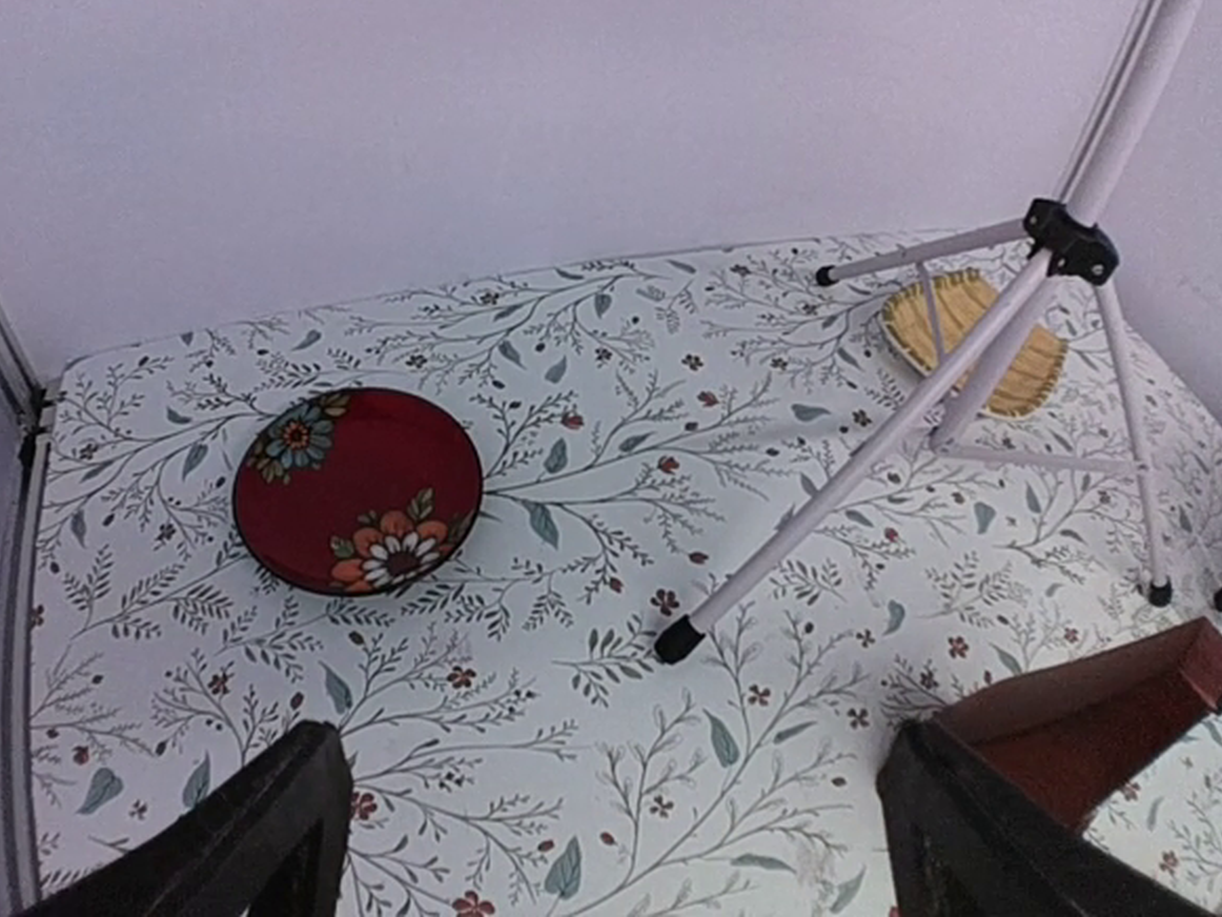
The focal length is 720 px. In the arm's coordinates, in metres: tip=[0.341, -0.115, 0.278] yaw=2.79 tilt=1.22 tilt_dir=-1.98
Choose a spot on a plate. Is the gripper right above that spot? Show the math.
Plate: pixel (360, 486)
Spot straight below the gripper: (535, 901)
Gap right in the picture ≈ -0.125 m
Gap up in the picture ≈ 0.235 m
Picture right, in the arm's axes = (cos(yaw), sin(yaw)) = (cos(2.79), sin(2.79)) = (-0.939, 0.344)
Picture up, in the arm's axes = (-sin(yaw), cos(yaw)) = (-0.344, -0.939)
Move = gap right × picture right + gap up × picture up = -0.125 × (-0.939, 0.344) + 0.235 × (-0.344, -0.939) = (0.037, -0.264) m
Target = tip + move = (0.341, -0.115) + (0.037, -0.264) = (0.378, -0.379) m
Length of the move = √(0.037² + (-0.264)²) = 0.267 m
Lined up (within 0.02 m)? 0.267 ≥ 0.02, so no
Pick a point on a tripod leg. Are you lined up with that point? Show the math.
Tripod leg: pixel (688, 632)
Spot straight below the gripper: (535, 901)
Gap right in the picture ≈ 0.076 m
Gap up in the picture ≈ 0.145 m
Picture right, in the arm's axes = (cos(yaw), sin(yaw)) = (cos(2.79), sin(2.79)) = (-0.939, 0.344)
Picture up, in the arm's axes = (-sin(yaw), cos(yaw)) = (-0.344, -0.939)
Move = gap right × picture right + gap up × picture up = 0.076 × (-0.939, 0.344) + 0.145 × (-0.344, -0.939) = (-0.121, -0.110) m
Target = tip + move = (0.341, -0.115) + (-0.121, -0.110) = (0.220, -0.225) m
Length of the move = √((-0.121)² + (-0.110)²) = 0.164 m
Lined up (within 0.02 m)? 0.164 ≥ 0.02, so no
